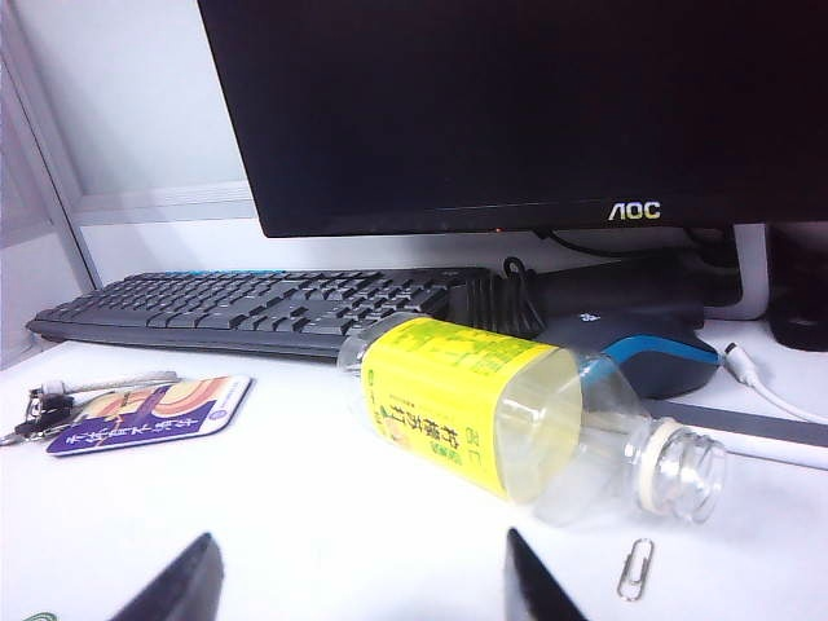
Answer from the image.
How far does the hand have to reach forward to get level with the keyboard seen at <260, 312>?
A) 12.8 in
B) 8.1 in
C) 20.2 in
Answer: A
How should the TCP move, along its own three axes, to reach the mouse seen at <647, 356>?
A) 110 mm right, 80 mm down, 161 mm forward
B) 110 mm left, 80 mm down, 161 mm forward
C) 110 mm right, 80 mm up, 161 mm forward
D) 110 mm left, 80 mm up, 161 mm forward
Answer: A
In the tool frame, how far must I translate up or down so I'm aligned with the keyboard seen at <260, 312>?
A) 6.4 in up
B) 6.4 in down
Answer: B
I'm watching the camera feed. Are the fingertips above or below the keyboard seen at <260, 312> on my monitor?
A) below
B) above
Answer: A
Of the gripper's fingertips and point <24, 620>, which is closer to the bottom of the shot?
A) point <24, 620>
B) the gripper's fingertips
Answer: A
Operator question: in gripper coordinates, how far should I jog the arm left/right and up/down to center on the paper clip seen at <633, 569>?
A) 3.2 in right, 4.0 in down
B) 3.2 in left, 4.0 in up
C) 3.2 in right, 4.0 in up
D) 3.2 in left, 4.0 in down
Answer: A
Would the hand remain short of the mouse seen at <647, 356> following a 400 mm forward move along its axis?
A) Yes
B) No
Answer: B
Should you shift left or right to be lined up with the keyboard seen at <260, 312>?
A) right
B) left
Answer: B
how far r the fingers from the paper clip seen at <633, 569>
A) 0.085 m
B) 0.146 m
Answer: B
